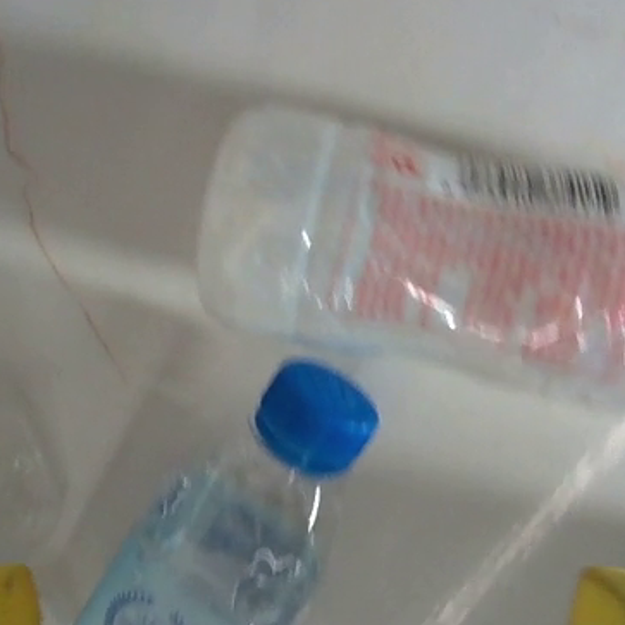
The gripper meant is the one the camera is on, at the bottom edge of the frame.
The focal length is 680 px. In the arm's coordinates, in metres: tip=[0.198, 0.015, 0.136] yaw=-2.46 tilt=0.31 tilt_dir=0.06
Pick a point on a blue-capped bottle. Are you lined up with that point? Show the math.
Blue-capped bottle: pixel (200, 620)
Spot straight below the gripper: (405, 358)
Gap right in the image ~ -0.047 m
Gap up in the image ~ -0.062 m
Image right, in the arm's axes = (cos(yaw), sin(yaw)) = (cos(-2.46), sin(-2.46)) = (-0.777, -0.630)
Image up, in the arm's axes = (-sin(yaw), cos(yaw)) = (0.630, -0.777)
Move = gap right * image right + gap up * image up = -0.047 * (-0.777, -0.630) + (-0.062) * (0.630, -0.777) = (-0.003, 0.078) m
Goal = tip + move = (0.198, 0.015) + (-0.003, 0.078) = (0.195, 0.093) m
Distance to move = sqrt((-0.003)**2 + 0.078**2) = 0.078 m
Lined up (within 0.02 m)? 0.078 >= 0.02, so no
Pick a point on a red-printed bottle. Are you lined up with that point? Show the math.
Red-printed bottle: pixel (508, 276)
Spot straight below the gripper: (405, 358)
Gap right in the image ~ 0.025 m
Gap up in the image ~ 0.036 m
Image right, in the arm's axes = (cos(yaw), sin(yaw)) = (cos(-2.46), sin(-2.46)) = (-0.777, -0.630)
Image up, in the arm's axes = (-sin(yaw), cos(yaw)) = (0.630, -0.777)
Move = gap right * image right + gap up * image up = 0.025 * (-0.777, -0.630) + 0.036 * (0.630, -0.777) = (0.003, -0.044) m
Goal = tip + move = (0.198, 0.015) + (0.003, -0.044) = (0.201, -0.029) m
Distance to move = sqrt(0.003**2 + (-0.044)**2) = 0.044 m
Lined up (within 0.02 m)? 0.044 >= 0.02, so no
